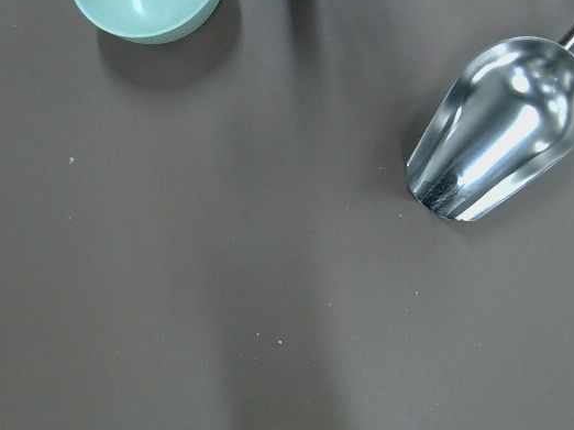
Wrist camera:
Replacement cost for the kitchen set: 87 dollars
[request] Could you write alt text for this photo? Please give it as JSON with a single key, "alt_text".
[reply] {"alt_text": "A shiny metal scoop and part of a pale green bowl on a plain dark grey surface, seen from above."}
[request] Estimate the camera's range to the point at (117, 92).
[reply] 0.458 meters, roughly.
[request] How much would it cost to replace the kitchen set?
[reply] 87 dollars
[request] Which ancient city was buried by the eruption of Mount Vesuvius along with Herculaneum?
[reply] Pompeii was buried along with Herculaneum when Vesuvius erupted in AD 79.
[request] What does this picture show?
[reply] It shows a mostly empty grey surface with a shiny metal scoop at the upper right and part of a mint-green, round bowl-like object at the upper left.
[request] depth of the metal scoop seen at (500, 130)
[reply] Depth: 0.387 meters.
[request] From the metal scoop seen at (500, 130), how far is the point at (84, 122)?
[reply] Around 0.356 meters.
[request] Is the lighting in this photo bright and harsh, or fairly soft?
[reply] The lighting is fairly soft and a little dim, with gentle shadows and some bright reflections.
